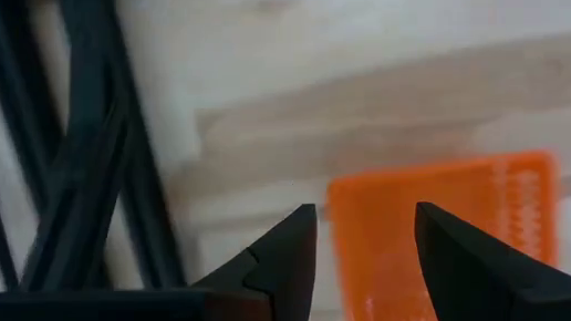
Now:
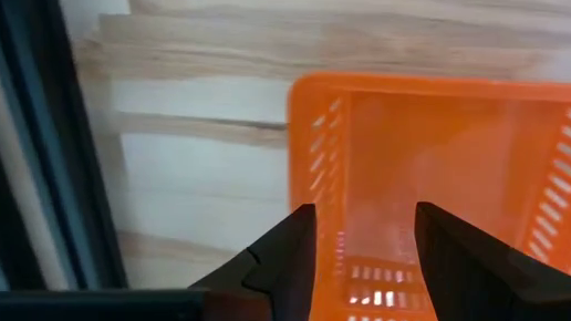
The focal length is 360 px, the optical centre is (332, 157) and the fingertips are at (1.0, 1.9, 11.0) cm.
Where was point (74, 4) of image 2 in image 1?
[165, 157]
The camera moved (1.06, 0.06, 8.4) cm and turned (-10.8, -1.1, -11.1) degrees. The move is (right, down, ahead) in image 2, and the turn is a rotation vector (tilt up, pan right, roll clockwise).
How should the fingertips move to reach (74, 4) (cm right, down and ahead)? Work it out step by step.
Match in image 1: (165, 157)
Lens distortion: small
Corrected for the turn = (165, 157) rotated by (10.8, 1.1, 11.1) degrees = (179, 57)
Disparity in x = 179 - 74 = 105 px
Pixels from centre = 179 - 332 = -153 px
Depth = (focal length × move right - pixels from centre × move ahead) / disparity = (360 × 1.06 - (-153) × 8.4) / 105 = (381.6 - (-1285.2)) / 105 = 1666.8 / 105 = 15.9 cm
Right of the camera ≈ -11.6 cm
Down from the camera ≈ -6.9 cm
Offset = (right, down, depth) - fingertips = (-11.6, -6.9, 15.9) - (1.0, 1.9, 11.0) = (-12.6, -8.8, 4.9) cm
Would the fingertips close on that exact spot? no
